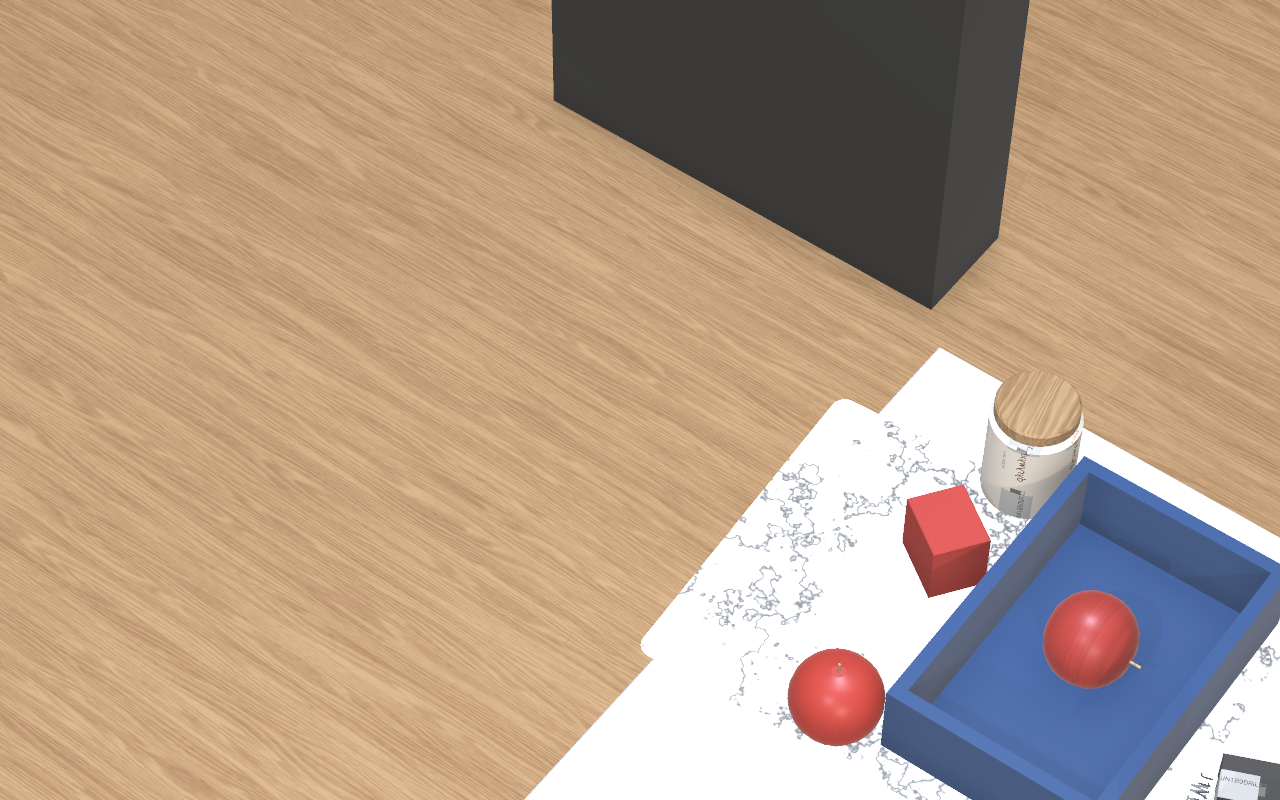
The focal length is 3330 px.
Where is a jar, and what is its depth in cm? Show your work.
Pixel: (1030, 441)
Opposite edges: (1019, 517), (1044, 372)
Apparent span = sqrt((1044 - 1019)^2 + (517 - 372)^2) = 147 px
True span: about 12.9 cm
Distance from the camera = focal length * true span / apparent span = 3330 * 12.9 / 147 = 292.2 cm
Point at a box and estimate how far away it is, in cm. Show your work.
Pixel: (946, 540)
Opposite edges: (925, 494), (967, 587)
Apparent span = sqrt((967 - 925)^2 + (587 - 494)^2) = 102 px
True span: about 8.7 cm
Distance from the camera = focal length * true span / apparent span = 3330 * 8.7 / 102 = 284.0 cm
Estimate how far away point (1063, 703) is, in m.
2.739
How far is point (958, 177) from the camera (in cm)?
399.1
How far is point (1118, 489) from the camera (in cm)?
279.0
